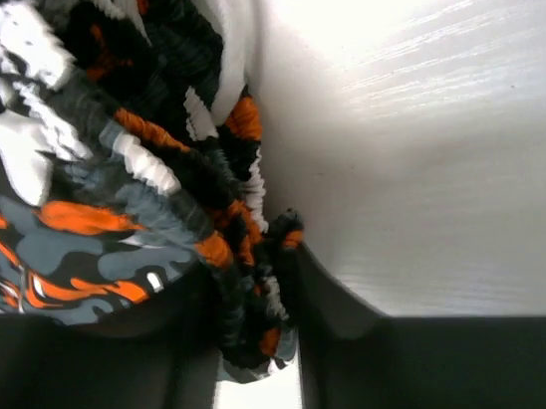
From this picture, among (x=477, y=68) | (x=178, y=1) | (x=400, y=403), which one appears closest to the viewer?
(x=400, y=403)

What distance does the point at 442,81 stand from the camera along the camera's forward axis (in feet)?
0.305

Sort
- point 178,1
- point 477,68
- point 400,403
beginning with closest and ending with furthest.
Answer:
point 400,403
point 477,68
point 178,1

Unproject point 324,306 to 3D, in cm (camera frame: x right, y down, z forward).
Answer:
(1.1, 2.2, 8.3)

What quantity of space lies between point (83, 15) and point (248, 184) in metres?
0.063

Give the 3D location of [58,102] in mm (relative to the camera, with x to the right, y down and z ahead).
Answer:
(-50, -24, 91)

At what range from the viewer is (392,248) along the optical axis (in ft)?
0.435

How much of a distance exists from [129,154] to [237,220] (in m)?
0.034

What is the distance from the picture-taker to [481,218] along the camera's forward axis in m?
0.110

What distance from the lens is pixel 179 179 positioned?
0.346 feet

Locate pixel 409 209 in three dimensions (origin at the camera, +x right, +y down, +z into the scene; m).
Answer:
(0.043, 0.001, 0.120)

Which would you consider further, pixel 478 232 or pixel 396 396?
pixel 478 232

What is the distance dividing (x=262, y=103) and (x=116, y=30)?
0.149 ft

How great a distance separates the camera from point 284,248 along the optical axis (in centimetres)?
12.7

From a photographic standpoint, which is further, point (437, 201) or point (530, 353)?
point (437, 201)

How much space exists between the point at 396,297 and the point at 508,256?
0.045 metres

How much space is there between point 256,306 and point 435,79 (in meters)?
0.081

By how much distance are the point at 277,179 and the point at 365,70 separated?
5.1 cm

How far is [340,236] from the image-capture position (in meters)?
0.141

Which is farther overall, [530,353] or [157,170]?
[157,170]

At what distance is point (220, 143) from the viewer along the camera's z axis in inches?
4.70

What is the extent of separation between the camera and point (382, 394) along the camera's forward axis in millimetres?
33

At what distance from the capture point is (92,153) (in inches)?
3.68
